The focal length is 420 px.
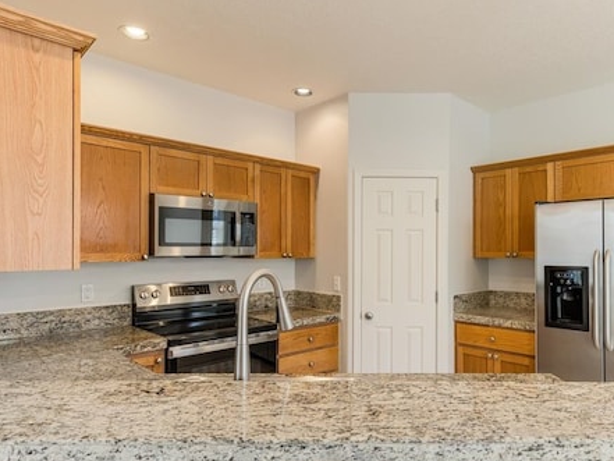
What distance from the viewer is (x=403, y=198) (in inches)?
136

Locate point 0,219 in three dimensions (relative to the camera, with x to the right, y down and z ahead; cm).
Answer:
(-113, -4, 170)

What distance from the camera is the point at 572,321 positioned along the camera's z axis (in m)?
2.65

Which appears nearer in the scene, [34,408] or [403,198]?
[34,408]

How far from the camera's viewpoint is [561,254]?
8.96 feet

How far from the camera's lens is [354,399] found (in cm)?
77

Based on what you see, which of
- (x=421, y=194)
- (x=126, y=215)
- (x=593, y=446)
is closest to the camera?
(x=593, y=446)

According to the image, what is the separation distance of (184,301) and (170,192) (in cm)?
82

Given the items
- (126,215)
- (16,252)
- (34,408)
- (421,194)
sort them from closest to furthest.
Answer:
(34,408) < (16,252) < (126,215) < (421,194)

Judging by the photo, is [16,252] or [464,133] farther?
[464,133]

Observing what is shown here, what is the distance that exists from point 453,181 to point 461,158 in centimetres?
28

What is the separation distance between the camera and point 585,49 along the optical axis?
2.62 metres

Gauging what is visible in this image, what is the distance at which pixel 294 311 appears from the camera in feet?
12.0

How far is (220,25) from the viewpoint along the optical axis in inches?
101

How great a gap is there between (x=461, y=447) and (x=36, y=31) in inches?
79.5

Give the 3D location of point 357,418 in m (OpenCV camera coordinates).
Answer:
(0.08, 0.31, 0.69)

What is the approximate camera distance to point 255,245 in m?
3.42

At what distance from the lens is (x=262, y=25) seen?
8.36ft

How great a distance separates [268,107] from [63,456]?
3.61 meters

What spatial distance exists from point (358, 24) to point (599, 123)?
220cm

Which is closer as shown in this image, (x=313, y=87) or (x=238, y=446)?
(x=238, y=446)

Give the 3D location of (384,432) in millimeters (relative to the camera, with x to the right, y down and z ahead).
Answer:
(121, 312, 634)

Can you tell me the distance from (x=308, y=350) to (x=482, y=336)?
1.37 m
